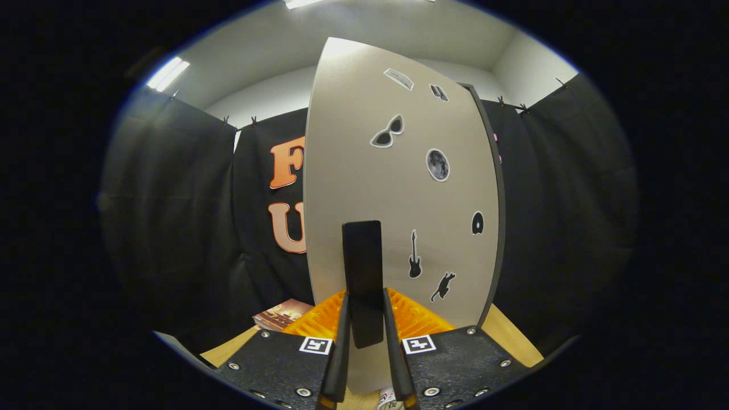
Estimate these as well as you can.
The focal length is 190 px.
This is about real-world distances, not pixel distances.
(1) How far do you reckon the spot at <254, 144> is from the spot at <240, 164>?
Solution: Approximately 4.8 inches
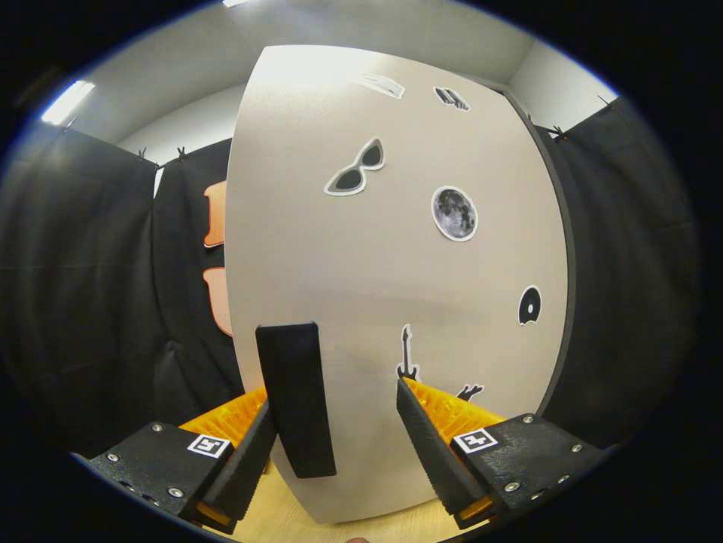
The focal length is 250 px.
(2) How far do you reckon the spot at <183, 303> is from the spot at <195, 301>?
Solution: Approximately 3.0 inches
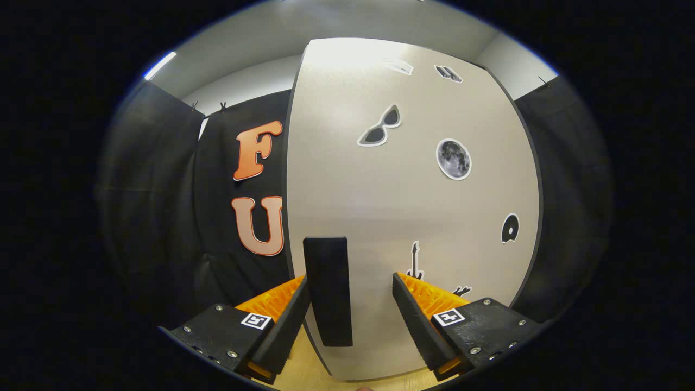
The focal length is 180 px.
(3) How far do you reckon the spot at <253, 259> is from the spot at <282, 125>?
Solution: Approximately 31.0 inches
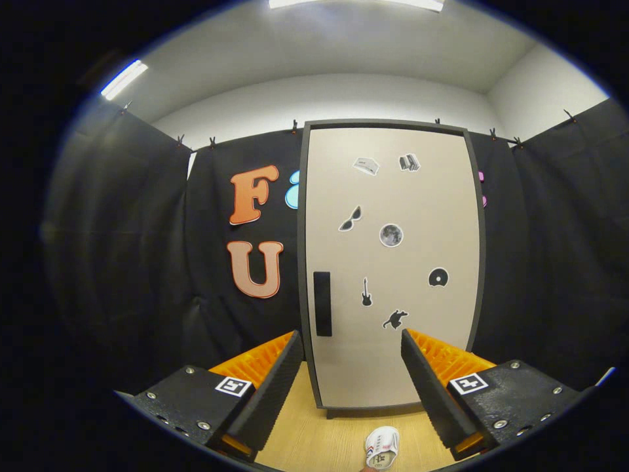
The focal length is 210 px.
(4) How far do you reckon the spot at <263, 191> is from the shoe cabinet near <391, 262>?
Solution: Approximately 31.1 inches
